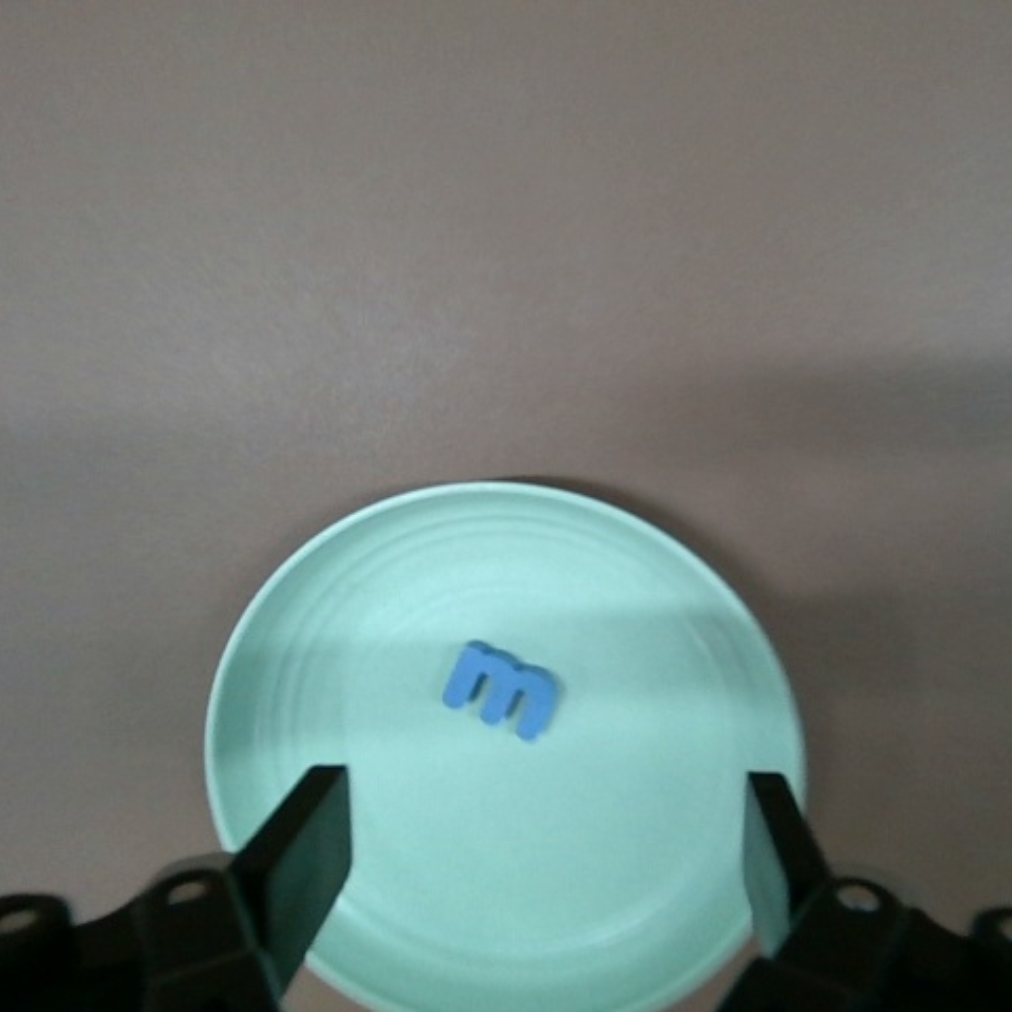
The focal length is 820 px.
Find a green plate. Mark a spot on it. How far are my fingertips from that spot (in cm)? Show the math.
Where the fingertips would meet: pixel (547, 823), depth ≈ 16.4 cm
Green plate: pixel (553, 873), depth ≈ 30.0 cm
Ahead = object depth - fingertip depth = 30.0 - 16.4 = 13.6 cm
Right of the fingertips ≈ -0.6 cm
Down from the fingertips ≈ 7.0 cm
Straight-line distance = √(ahead² + right² + down²) = √(13.6² + (-0.6)² + 7.0²) = 15.3 cm
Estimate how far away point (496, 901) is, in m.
0.30
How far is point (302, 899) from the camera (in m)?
0.13
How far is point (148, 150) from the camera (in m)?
0.27
